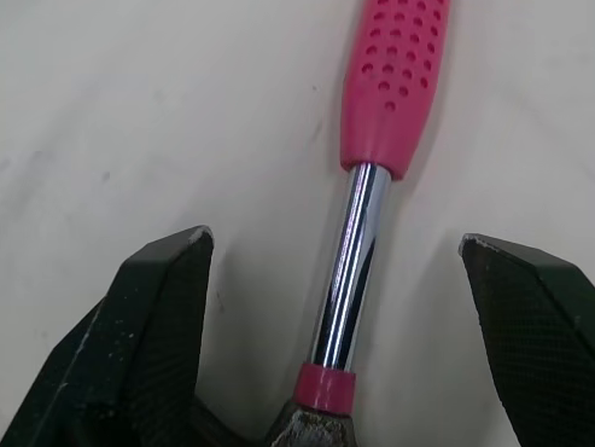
the depth at the spot at pixel 384,372? -> Roughly 10.0 cm.
How far away from the viewer does the spot at pixel 455,224 sit? -> Around 10.9 cm.
What is the depth value of the spot at pixel 361,417? -> Roughly 9.8 cm from the viewpoint.
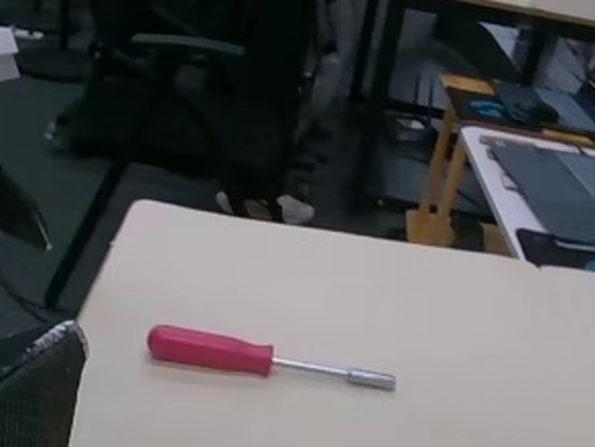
the depth at the spot at pixel 384,360? -> Roughly 57.7 cm.
How far away from the viewer does the spot at pixel 200,372 sit? -> Around 53.3 cm.
What is the depth value of the spot at pixel 25,232? -> Roughly 45.9 cm from the viewpoint.
